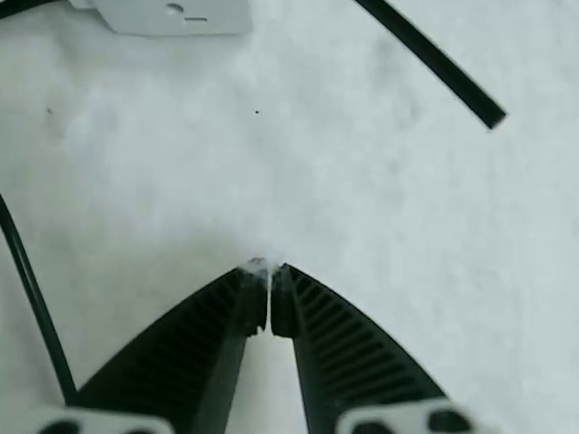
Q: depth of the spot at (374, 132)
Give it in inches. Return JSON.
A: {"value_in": 5.9}
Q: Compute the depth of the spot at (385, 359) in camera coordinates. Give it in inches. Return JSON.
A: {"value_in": 3.7}
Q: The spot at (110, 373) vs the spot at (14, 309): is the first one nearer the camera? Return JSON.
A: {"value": true}
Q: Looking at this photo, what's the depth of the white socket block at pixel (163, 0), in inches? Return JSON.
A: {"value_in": 5.2}
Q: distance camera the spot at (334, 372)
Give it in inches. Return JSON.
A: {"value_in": 3.6}
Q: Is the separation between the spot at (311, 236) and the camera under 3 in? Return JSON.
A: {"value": false}
